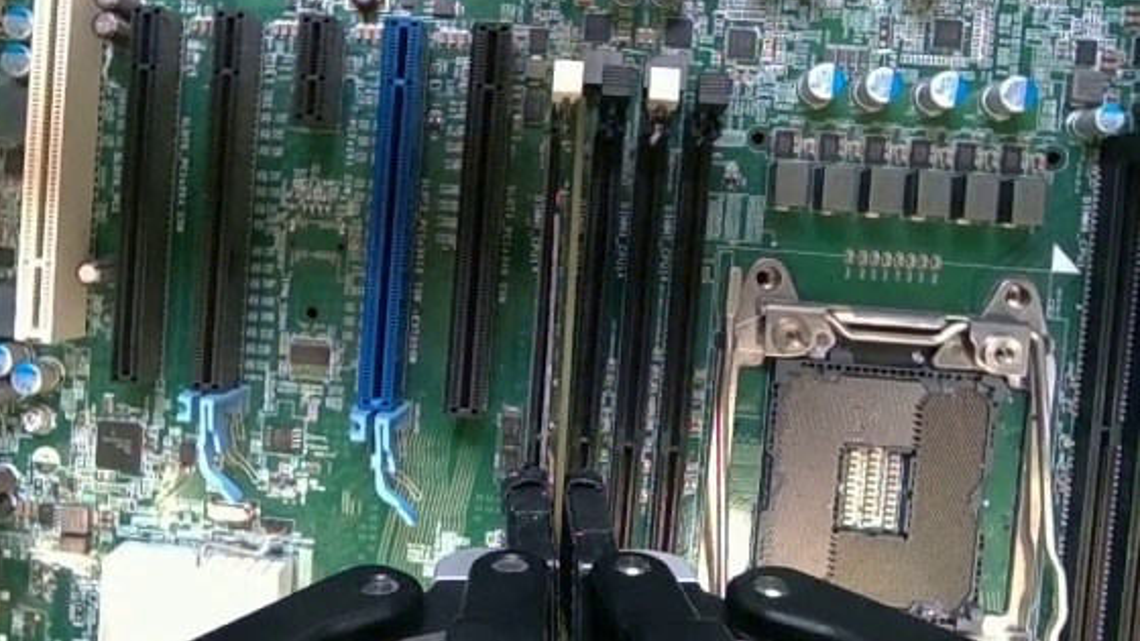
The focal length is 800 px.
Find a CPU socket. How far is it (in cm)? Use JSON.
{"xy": [886, 452], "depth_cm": 18.3}
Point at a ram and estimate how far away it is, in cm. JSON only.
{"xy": [564, 289], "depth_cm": 18.7}
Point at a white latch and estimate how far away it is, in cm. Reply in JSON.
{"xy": [568, 82], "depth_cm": 17.0}
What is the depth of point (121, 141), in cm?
19.6
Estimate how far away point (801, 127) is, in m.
0.18
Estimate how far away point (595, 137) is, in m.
0.18
